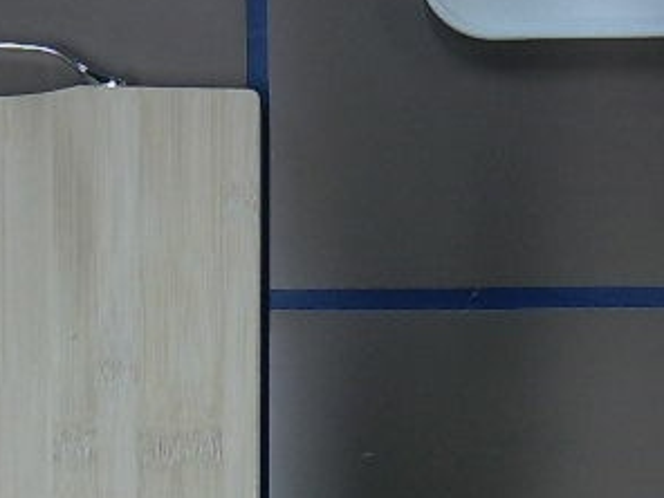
In camera coordinates, point x=59, y=52 has a depth of 18.9 in.
As the crow flies, point x=653, y=386 to point x=59, y=52 is 12.3 in.
Point x=653, y=386 lies at roughly 19.0 in from the camera.
The image puts point x=236, y=288 at a depth of 18.6 in.
By my estimate, point x=301, y=52 is 19.0 in from the camera.
The distance between the lens and point x=223, y=348 is 18.6 in.
Seen from the camera, point x=609, y=348 lies at a depth of 19.0 in.
